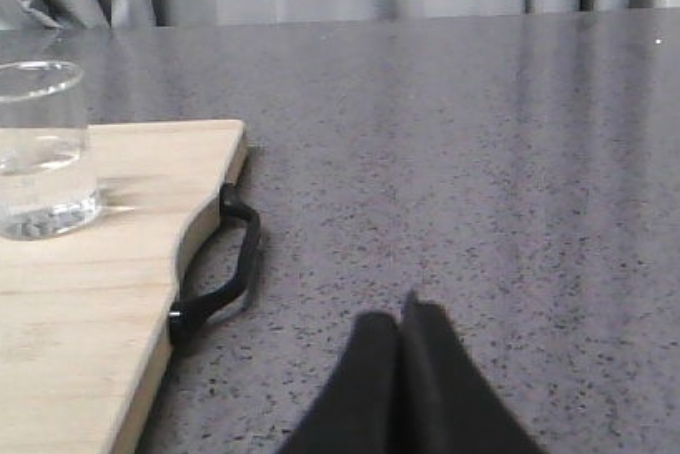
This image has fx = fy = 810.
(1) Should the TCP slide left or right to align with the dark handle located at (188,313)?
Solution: left
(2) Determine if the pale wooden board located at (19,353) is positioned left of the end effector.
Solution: yes
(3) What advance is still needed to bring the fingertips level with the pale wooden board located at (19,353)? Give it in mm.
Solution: 118
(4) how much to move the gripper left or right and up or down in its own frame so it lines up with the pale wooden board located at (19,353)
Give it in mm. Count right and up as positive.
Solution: (-119, -78)
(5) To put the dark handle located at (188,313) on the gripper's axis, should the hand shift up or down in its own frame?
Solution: down
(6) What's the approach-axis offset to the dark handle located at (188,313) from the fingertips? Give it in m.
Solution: 0.147
